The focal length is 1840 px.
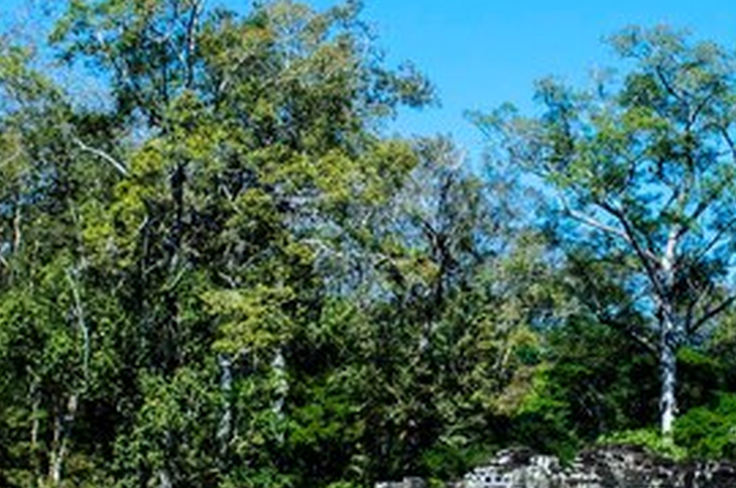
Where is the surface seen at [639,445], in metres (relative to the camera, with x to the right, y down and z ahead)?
(7.55, 5.62, 50.64)

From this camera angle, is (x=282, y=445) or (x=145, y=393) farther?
(x=282, y=445)

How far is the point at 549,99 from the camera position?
61069 millimetres

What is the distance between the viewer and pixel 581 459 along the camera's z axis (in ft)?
158

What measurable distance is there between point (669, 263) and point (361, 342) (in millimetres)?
10852

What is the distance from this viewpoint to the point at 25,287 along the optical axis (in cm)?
5104

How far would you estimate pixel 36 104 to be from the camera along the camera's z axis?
5116 cm

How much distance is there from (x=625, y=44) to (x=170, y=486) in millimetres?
24361

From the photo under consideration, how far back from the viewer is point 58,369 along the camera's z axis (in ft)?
157

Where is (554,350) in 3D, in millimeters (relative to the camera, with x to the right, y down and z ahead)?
(6607, 3761, 64667)

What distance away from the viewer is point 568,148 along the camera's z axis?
199 feet

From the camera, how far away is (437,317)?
5694 centimetres

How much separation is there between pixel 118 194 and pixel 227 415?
6075 millimetres

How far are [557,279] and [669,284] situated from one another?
16.0ft

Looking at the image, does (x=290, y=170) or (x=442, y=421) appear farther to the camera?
(x=442, y=421)

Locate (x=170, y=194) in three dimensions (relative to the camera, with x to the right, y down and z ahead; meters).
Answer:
(-4.88, -1.20, 45.98)

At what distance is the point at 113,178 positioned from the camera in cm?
5202

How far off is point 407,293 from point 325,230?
977 cm

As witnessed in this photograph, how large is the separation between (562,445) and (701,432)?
5881 mm

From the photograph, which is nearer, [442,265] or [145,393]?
[145,393]

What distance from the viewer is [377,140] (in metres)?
49.6
